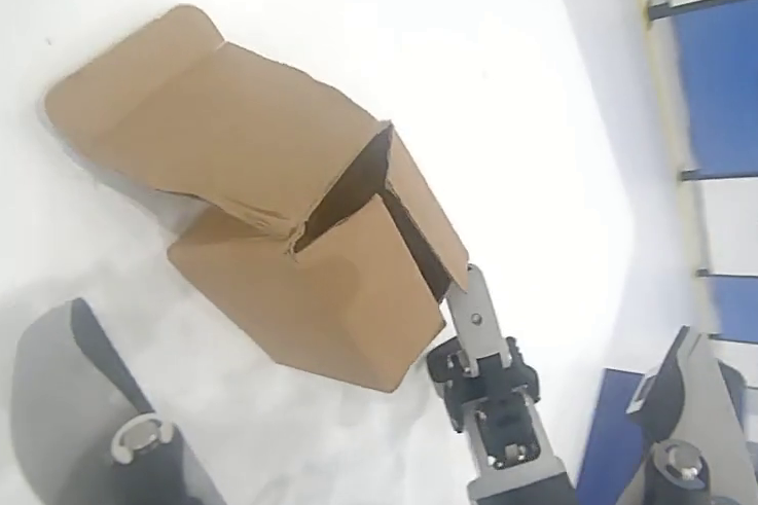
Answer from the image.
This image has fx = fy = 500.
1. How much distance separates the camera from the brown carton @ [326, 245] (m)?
About 0.166 metres.
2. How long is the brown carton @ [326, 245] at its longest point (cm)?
About 16.5 centimetres, I think.
